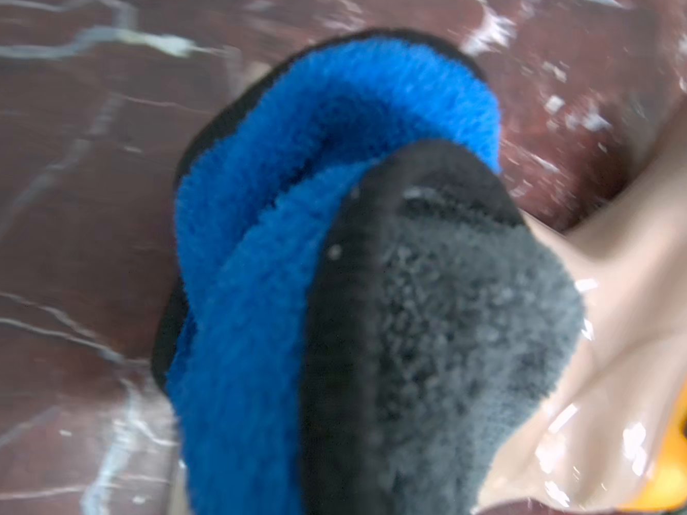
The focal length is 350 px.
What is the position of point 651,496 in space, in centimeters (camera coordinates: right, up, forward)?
(16.5, -12.1, 19.2)

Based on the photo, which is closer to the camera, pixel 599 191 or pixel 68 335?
pixel 68 335

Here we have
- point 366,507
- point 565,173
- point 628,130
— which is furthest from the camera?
point 628,130

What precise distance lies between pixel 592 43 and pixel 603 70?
0.058ft

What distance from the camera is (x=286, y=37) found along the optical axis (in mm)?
129

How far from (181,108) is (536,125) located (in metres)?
0.178

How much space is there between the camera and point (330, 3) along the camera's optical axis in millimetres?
135

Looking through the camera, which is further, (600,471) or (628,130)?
(628,130)

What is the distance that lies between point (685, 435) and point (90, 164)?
11.45 inches

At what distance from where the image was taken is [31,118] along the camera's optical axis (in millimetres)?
97

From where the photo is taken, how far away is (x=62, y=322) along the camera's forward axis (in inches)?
4.17

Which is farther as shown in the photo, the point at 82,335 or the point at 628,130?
the point at 628,130

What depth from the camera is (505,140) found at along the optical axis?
185mm

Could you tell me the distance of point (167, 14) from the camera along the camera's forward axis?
0.111 meters

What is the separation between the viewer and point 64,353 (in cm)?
10.7

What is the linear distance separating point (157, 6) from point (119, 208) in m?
0.062

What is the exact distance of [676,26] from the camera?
243mm

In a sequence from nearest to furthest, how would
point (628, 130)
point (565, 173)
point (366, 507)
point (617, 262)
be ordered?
point (366, 507)
point (617, 262)
point (565, 173)
point (628, 130)

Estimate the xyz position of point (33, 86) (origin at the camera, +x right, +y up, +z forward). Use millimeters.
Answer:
(-91, 47, 97)

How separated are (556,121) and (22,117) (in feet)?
0.784

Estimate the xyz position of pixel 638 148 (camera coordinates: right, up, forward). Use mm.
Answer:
(193, 67, 241)

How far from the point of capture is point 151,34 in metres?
0.109
